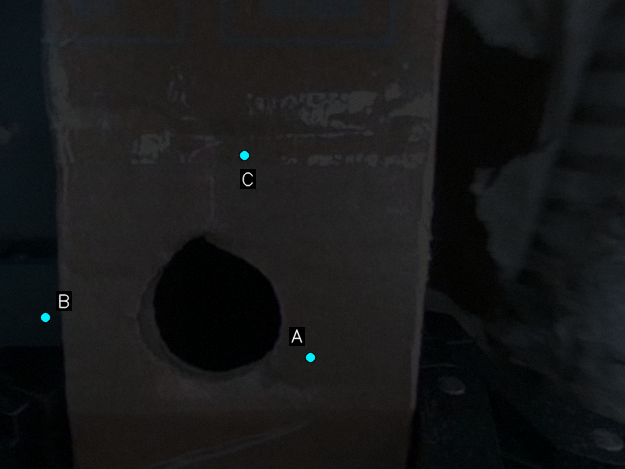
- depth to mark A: 115 mm
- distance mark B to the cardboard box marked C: 189 mm
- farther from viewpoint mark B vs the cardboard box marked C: mark B
